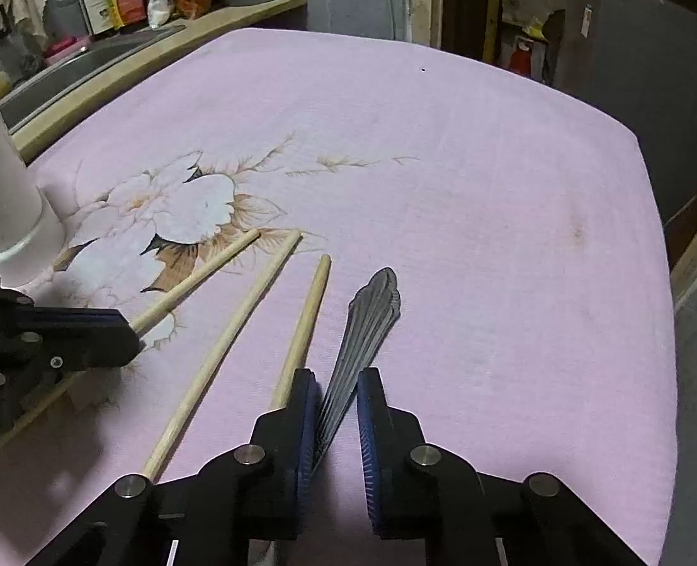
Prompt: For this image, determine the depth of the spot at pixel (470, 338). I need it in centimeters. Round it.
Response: about 14cm

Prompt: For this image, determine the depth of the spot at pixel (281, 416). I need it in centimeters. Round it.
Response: about 10cm

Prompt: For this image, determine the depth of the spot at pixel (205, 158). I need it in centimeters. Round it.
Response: about 22cm

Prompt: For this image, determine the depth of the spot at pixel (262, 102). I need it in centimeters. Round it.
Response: about 26cm

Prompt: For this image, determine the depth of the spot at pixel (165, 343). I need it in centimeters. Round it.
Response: about 14cm

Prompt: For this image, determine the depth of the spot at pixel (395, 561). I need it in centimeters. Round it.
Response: about 9cm

